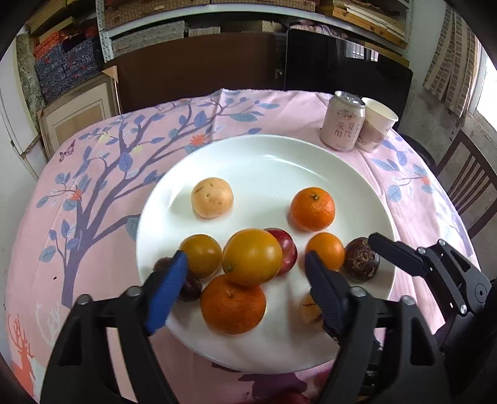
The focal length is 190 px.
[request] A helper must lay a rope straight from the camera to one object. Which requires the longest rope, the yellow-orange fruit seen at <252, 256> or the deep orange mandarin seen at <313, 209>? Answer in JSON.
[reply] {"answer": "the deep orange mandarin"}
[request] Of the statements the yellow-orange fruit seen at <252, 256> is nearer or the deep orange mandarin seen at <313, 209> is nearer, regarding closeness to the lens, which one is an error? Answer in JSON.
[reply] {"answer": "the deep orange mandarin is nearer"}
